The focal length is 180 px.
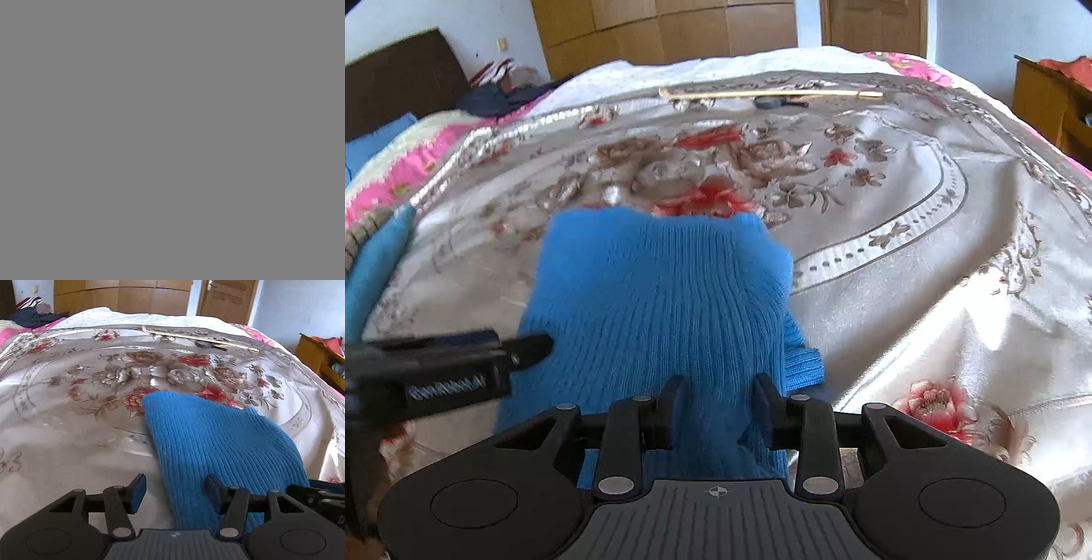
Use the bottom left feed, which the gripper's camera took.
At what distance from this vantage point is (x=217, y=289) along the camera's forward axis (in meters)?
2.21

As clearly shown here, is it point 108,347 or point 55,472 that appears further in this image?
point 108,347

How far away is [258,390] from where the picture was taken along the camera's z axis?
377 mm

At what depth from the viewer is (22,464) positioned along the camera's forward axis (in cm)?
15.7

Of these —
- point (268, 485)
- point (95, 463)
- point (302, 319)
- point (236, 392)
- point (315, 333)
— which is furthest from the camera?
point (302, 319)

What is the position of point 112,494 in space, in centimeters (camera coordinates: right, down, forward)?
(-3.2, 3.9, 8.7)

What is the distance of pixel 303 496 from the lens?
0.407 feet

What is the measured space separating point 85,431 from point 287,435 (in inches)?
10.27

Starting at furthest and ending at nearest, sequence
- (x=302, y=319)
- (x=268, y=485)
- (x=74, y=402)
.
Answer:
(x=302, y=319)
(x=74, y=402)
(x=268, y=485)

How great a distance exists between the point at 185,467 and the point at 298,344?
5.799 ft

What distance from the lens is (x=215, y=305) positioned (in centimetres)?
239.0

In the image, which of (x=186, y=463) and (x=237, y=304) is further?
(x=237, y=304)

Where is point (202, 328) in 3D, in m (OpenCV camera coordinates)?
(0.143, -0.454, 0.808)

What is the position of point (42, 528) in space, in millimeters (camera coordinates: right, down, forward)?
(-52, 41, 48)

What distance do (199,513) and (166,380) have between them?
261 millimetres

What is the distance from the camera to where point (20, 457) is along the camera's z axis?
163 millimetres

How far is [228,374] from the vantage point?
1.362 feet

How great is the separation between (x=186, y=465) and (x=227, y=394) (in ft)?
0.76

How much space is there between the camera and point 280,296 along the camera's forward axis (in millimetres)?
1838

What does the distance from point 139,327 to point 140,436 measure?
23.99 inches

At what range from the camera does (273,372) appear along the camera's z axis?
1.504 ft

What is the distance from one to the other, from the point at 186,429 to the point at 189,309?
2494 mm

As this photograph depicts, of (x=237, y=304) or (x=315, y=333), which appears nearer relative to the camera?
(x=315, y=333)
